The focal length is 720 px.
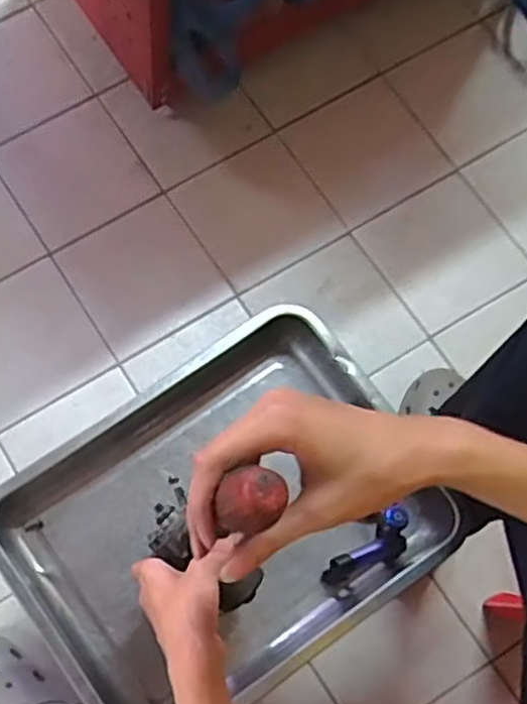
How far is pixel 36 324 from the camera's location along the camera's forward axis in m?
1.028

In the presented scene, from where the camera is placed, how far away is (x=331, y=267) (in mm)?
1125

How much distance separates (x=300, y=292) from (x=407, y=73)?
44.9 centimetres

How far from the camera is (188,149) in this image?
1228mm

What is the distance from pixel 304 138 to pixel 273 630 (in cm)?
80.5

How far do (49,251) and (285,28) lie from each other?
18.96 inches

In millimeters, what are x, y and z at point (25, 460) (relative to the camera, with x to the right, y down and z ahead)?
(-334, 152, 960)

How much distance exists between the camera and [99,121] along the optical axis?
1155 millimetres

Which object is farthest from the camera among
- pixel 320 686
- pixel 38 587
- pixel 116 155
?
pixel 116 155

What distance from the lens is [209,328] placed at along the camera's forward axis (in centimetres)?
106.7

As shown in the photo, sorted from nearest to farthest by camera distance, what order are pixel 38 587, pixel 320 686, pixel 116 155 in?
pixel 38 587 < pixel 320 686 < pixel 116 155

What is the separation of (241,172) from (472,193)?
35.9 cm

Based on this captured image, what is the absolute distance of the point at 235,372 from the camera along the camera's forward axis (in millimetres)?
766

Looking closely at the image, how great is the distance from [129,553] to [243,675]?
0.159 m

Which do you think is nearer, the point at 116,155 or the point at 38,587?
the point at 38,587

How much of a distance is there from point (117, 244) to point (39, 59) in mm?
364

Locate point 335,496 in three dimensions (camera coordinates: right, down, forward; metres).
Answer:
(0.036, 0.077, 0.378)

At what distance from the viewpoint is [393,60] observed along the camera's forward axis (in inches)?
51.85

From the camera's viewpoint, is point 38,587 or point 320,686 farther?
point 320,686

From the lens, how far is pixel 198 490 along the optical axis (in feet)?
1.197

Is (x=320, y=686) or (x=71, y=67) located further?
(x=71, y=67)

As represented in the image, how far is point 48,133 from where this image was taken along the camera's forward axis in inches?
45.55

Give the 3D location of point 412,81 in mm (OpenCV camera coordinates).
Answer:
(229, -426, 1299)
